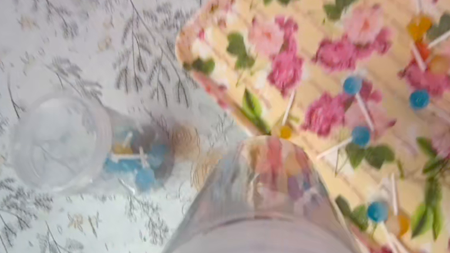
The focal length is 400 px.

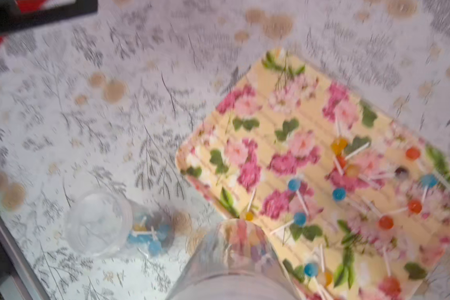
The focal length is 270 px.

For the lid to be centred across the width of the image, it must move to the right.
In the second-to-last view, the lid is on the left.
